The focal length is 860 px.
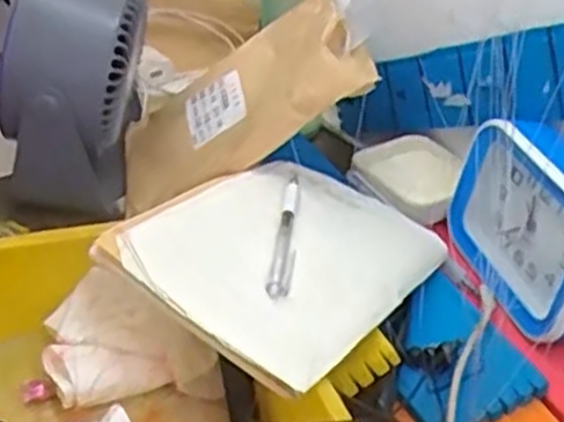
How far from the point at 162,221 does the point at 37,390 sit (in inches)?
4.86

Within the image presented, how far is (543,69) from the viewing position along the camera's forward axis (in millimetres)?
587

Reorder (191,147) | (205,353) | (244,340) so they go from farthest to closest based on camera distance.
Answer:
(191,147), (205,353), (244,340)

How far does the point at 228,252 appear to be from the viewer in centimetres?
50.7

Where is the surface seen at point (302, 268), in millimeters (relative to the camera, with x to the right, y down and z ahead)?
(12, 34, 521)

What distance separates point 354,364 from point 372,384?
0.01 metres

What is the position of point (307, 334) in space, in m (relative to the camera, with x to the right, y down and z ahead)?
(0.014, 0.069, 0.486)

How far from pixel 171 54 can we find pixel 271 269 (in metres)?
0.45

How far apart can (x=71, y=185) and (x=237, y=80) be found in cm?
15.7

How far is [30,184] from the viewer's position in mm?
683

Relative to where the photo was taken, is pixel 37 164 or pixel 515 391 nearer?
pixel 515 391

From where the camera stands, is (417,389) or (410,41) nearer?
(417,389)

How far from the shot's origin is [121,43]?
0.61 meters

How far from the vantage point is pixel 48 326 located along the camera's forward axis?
0.53 m

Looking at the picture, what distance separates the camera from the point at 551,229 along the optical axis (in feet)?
1.86

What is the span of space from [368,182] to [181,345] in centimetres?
21.7

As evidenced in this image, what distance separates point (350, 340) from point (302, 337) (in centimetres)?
3.0

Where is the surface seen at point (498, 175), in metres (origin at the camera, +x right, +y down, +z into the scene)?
(0.151, -0.025, 0.610)

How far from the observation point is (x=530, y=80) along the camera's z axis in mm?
595

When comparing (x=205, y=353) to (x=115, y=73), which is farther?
(x=115, y=73)

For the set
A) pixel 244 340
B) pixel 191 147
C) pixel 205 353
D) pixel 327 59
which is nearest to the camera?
pixel 244 340

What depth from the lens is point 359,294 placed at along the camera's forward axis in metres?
0.52

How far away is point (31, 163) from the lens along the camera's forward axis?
66.3cm
